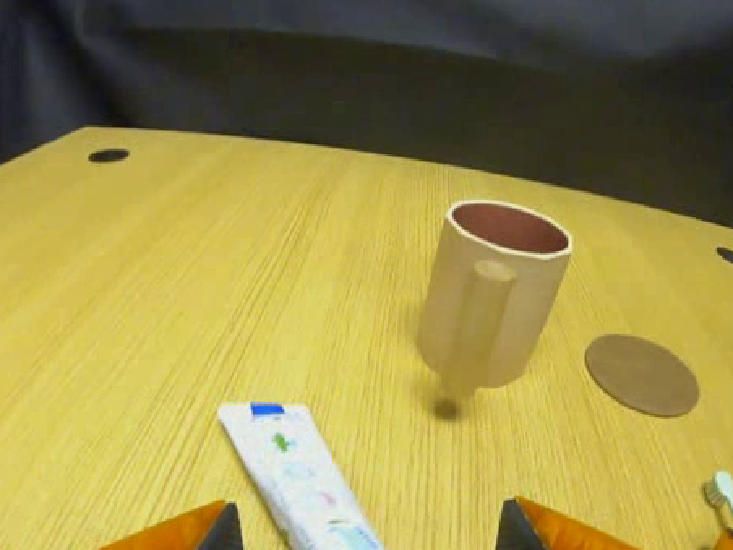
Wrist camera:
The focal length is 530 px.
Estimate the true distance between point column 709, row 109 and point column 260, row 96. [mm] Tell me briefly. About 630 mm.
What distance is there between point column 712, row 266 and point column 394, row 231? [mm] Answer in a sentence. They're about 384 mm apart.
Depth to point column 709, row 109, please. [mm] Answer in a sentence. Point column 709, row 109 sits about 581 mm away.
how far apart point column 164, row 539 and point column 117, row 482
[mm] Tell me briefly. About 116 mm apart.
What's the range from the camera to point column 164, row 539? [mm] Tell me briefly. Somewhere near 111 mm.
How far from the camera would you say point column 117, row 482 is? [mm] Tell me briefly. Approximately 203 mm.
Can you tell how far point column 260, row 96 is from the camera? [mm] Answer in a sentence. Point column 260, row 96 sits about 670 mm away.
